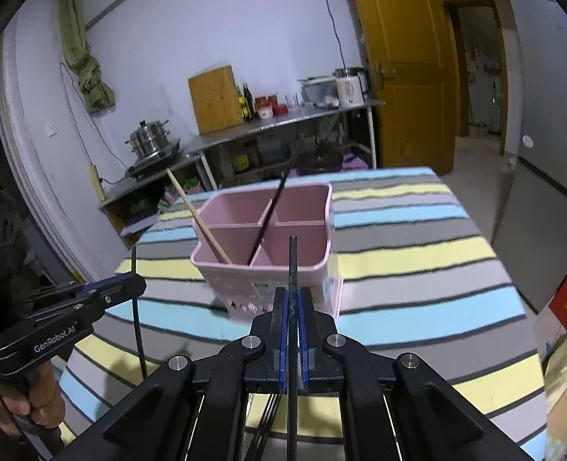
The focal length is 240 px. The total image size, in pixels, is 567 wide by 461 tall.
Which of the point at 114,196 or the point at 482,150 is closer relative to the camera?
the point at 114,196

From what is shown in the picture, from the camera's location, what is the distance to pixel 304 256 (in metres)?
0.244

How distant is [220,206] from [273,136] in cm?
138.3

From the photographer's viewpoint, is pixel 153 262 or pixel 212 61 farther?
pixel 212 61

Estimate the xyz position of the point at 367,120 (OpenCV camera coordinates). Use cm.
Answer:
(54.2, -71.6, 134.8)

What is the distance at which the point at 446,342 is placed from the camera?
0.616ft

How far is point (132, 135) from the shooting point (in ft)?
3.682

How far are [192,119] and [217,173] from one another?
0.457 m

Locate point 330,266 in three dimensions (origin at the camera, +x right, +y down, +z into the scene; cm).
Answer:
(4.5, 3.4, 22.1)

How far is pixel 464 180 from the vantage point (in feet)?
5.217

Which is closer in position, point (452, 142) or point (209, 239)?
point (209, 239)

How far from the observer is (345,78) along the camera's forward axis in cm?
108.4

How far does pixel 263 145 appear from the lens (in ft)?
5.035

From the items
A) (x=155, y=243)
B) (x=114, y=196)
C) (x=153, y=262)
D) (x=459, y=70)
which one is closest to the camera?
(x=153, y=262)

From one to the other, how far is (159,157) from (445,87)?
6.750 feet

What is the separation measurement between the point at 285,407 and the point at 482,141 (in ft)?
11.906

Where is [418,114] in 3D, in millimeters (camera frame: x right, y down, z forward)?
(959, -841, 1348)

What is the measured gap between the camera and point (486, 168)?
1.660m

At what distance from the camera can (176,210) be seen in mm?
631

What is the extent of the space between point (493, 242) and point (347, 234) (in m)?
1.345

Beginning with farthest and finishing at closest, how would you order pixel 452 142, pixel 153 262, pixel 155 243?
pixel 452 142 > pixel 155 243 > pixel 153 262

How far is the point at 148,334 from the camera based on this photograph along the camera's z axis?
0.298m

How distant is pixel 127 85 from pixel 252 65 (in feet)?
2.985
